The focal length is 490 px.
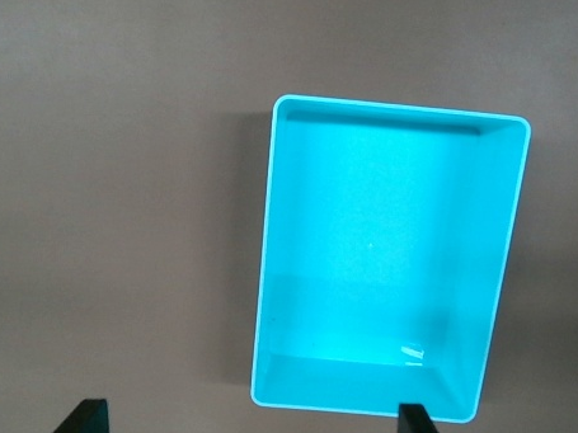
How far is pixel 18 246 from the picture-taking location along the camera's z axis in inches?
21.97

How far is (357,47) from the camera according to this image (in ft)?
1.682

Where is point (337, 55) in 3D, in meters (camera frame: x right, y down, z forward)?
(0.050, -0.167, 0.514)

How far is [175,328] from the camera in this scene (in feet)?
1.875

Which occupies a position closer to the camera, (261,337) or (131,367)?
(261,337)

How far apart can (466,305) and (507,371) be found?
0.131 meters

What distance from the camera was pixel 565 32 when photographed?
0.506m

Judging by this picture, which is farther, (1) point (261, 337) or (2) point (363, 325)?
(2) point (363, 325)

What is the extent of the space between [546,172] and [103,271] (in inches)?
19.91

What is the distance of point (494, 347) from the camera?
572 mm

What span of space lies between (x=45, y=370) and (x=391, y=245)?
439 millimetres

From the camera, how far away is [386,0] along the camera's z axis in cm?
50.4

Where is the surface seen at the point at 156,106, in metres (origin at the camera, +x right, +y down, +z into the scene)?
(-0.141, -0.117, 0.527)

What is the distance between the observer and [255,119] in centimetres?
52.8

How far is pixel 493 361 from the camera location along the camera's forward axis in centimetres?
57.5

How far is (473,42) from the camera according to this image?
51.0 cm

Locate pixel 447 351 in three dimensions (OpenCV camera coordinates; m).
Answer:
(0.179, 0.152, 0.548)

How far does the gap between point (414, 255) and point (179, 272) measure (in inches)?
10.53

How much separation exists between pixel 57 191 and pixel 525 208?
518 mm

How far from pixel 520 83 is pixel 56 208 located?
0.520m

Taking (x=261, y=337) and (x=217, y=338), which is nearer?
(x=261, y=337)
